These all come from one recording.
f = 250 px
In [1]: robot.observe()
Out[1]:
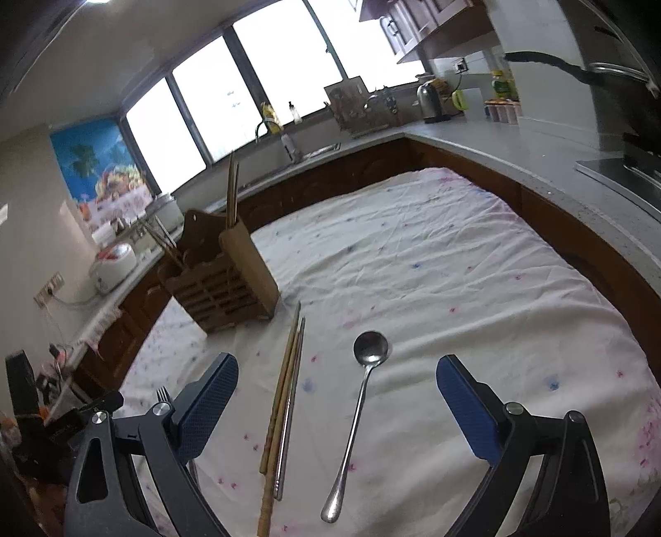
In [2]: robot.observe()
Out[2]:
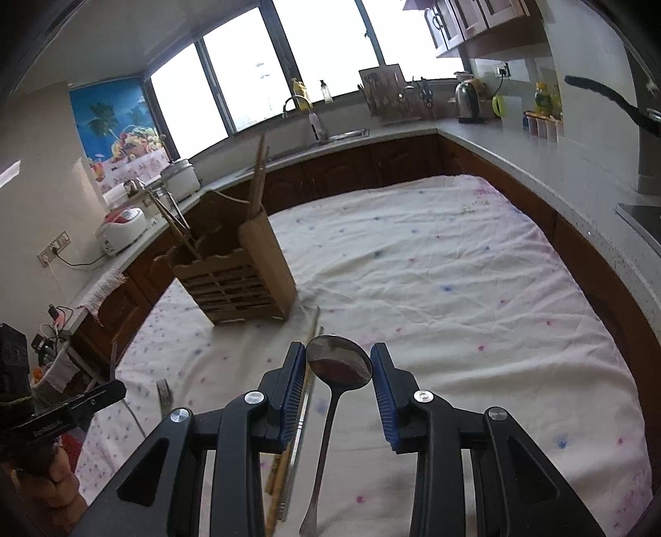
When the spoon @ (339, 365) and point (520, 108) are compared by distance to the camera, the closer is the spoon @ (339, 365).
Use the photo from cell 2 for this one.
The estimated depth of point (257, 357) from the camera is 29.4 centimeters.
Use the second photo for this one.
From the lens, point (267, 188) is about 133.2 centimeters away.
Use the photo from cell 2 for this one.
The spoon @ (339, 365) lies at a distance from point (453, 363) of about 17.4 centimeters.
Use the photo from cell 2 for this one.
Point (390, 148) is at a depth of 111.5 centimeters.
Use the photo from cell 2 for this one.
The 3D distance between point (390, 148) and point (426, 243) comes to 96.9 centimeters.
